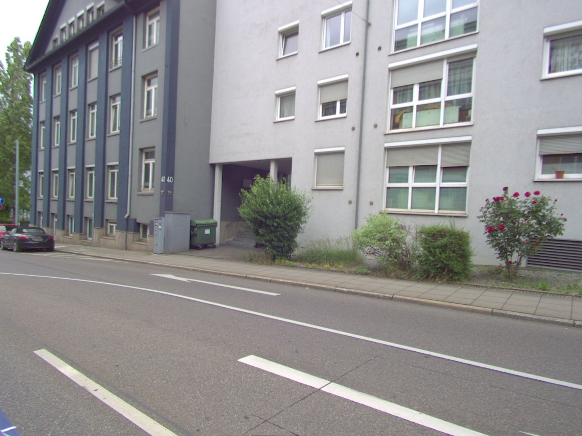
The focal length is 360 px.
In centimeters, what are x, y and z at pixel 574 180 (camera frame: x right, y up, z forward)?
(737, 96, 997)

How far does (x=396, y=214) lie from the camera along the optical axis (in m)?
12.8

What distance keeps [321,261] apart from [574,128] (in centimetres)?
770

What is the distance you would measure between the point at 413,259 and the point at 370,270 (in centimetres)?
126

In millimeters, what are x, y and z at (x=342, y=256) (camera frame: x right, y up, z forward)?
(1694, -1249, 12287)

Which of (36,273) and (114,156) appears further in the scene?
(114,156)

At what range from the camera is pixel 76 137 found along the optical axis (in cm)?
2352

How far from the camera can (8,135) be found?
1430 inches

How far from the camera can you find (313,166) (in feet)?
49.2

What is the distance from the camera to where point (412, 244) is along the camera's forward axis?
34.0 feet

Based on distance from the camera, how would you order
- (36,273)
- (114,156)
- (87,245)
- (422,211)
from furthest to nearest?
(87,245)
(114,156)
(422,211)
(36,273)

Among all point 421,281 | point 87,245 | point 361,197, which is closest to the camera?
point 421,281

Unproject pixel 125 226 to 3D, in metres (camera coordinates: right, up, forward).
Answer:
(-8.87, -0.47, 18.93)

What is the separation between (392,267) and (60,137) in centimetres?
2502

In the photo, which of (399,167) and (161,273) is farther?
(399,167)

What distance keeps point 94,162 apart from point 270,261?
15.1 meters

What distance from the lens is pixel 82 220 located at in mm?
22815

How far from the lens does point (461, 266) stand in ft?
30.5

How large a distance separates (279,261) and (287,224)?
1.28m

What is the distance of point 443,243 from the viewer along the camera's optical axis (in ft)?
30.8

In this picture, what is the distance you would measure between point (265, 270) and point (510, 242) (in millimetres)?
6744

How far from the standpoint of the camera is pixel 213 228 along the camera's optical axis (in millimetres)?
17764

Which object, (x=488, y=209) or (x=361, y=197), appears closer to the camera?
(x=488, y=209)
